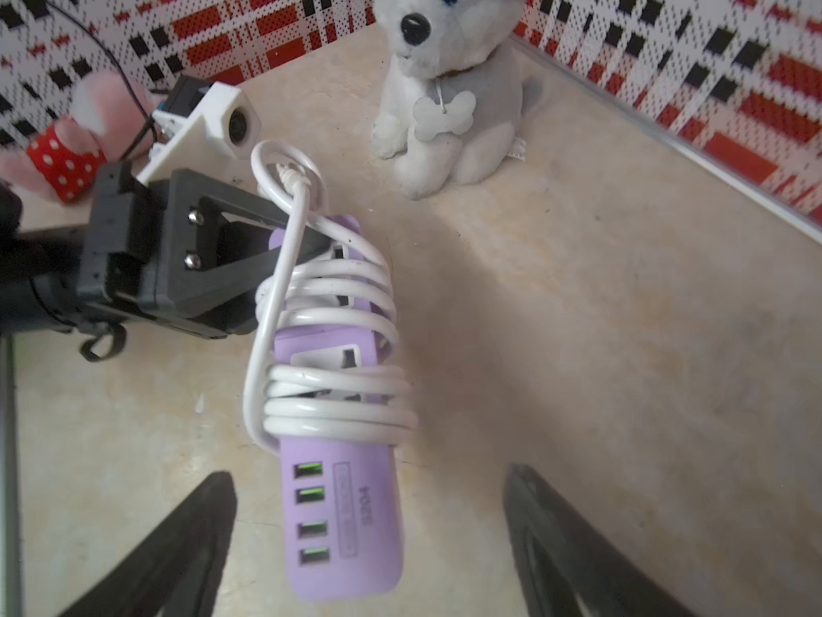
<question>Would the grey husky plush @ (x=453, y=101) need to move right or left in this photo to end up aligned with the gripper?</question>
<answer>Left</answer>
<question>To place the grey husky plush @ (x=453, y=101) at the lavender power strip @ (x=337, y=476), would a person move it down or up in the picture?</question>
<answer>Down</answer>
<question>How should the gripper move sideways to line up with the lavender power strip @ (x=337, y=476): to the left or to the right?</question>
<answer>Left</answer>
<question>The lavender power strip @ (x=337, y=476) doesn't move, so does the grey husky plush @ (x=453, y=101) have to travel farther from the camera or closer to the camera to get to it?</question>
<answer>Closer</answer>
